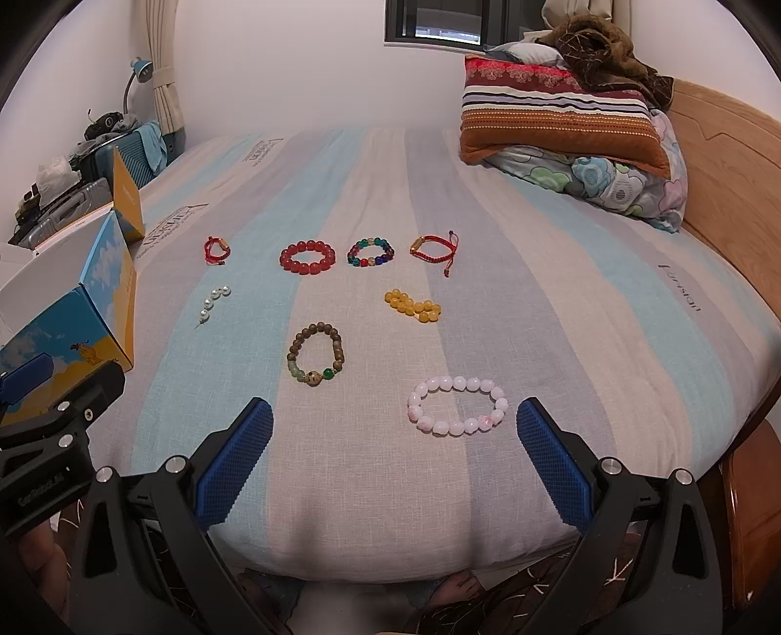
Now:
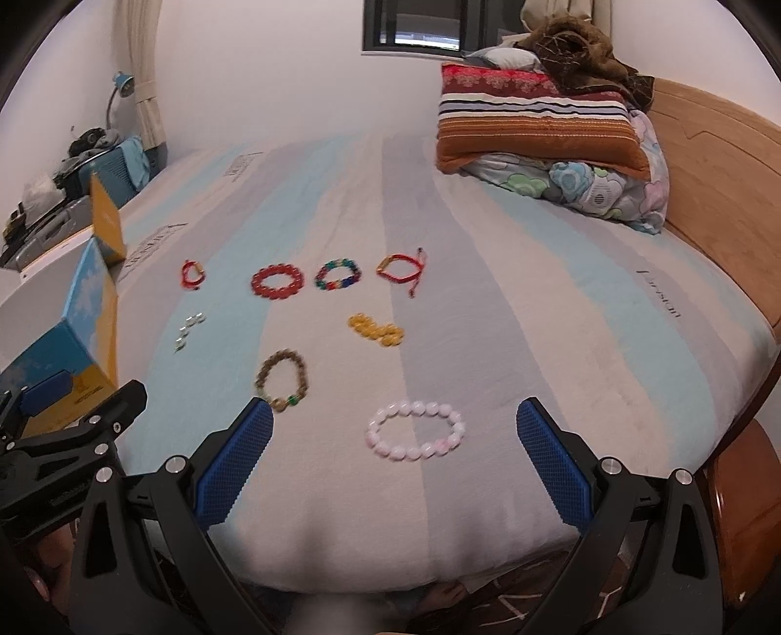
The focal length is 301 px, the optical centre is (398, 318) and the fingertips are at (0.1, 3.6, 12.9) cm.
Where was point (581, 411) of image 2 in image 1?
[614, 394]
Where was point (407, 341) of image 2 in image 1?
[445, 318]
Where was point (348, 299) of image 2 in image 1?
[383, 276]
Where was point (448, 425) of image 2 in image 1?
[490, 401]
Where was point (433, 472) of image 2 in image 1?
[476, 448]
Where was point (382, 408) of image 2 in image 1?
[424, 383]
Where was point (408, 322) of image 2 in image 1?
[444, 300]
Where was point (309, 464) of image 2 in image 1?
[346, 439]
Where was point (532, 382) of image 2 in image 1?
[568, 363]
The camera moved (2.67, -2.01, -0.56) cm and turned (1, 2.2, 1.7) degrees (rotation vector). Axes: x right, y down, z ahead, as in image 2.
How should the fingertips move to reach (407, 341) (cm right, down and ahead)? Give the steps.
Same point in image 1: (445, 318)
Lens distortion: small
With the camera's turn undone = (445, 318) rotated by (-1, -2.2, -1.7) degrees = (433, 322)
Disparity in x = 433 - 407 = 26 px
Pixels from centre = 433 - 398 = 35 px
Depth = (focal length * move right - pixels from centre * move ahead) / disparity = (301 * 2.67 - 35 * (-0.56)) / 26 = (803.67 - (-19.6)) / 26 = 823.27 / 26 = 31.7 cm
Right of the camera = (x - centre x) * depth / focal length = (407 - 398) * 31.7 / 301 = 0.9 cm
Down from the camera = (y - centre y) * depth / focal length = (341 - 318) * 31.7 / 301 = 2.4 cm
From the fingertips = (right, down, depth) - fingertips = (0.9, 2.4, 31.7) - (0.1, 3.6, 12.9) = (0.8, -1.2, 18.8) cm
Between the fingers? no
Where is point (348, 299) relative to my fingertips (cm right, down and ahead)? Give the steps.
Same point in image 1: (383, 276)
Lens distortion: small
With the camera's turn undone = (383, 276) rotated by (-1, -2.2, -1.7) degrees = (370, 282)
Disparity in x = 370 - 348 = 22 px
Pixels from centre = 370 - 398 = -28 px
Depth = (focal length * move right - pixels from centre * move ahead) / disparity = (301 * 2.67 - (-28) * (-0.56)) / 22 = (803.67 - 15.68) / 22 = 787.99 / 22 = 35.8 cm
Right of the camera = (x - centre x) * depth / focal length = (348 - 398) * 35.8 / 301 = -5.9 cm
Down from the camera = (y - centre y) * depth / focal length = (299 - 318) * 35.8 / 301 = -2.3 cm
From the fingertips = (right, down, depth) - fingertips = (-5.9, -2.3, 35.8) - (0.1, 3.6, 12.9) = (-6.0, -5.9, 22.9) cm
Between the fingers? no
